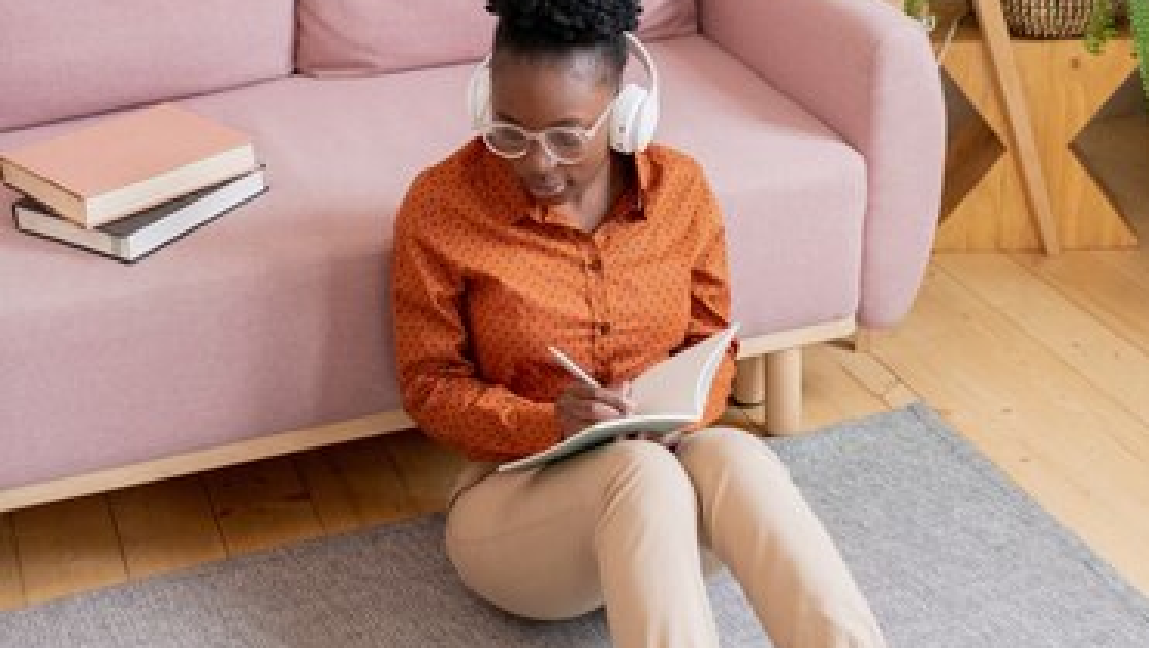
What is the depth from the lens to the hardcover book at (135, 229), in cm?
224.0
